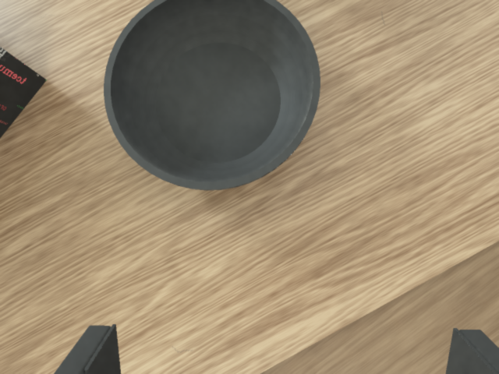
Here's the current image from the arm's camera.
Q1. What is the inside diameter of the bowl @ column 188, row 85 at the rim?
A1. 109 millimeters

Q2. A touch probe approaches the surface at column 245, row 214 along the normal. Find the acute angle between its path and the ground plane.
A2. 90 degrees

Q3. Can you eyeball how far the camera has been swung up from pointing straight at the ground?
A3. 8 degrees

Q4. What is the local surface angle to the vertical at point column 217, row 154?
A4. 90 degrees

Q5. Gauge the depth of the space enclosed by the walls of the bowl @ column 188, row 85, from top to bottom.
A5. 27 millimeters

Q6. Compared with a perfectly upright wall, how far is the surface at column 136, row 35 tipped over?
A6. 8 degrees

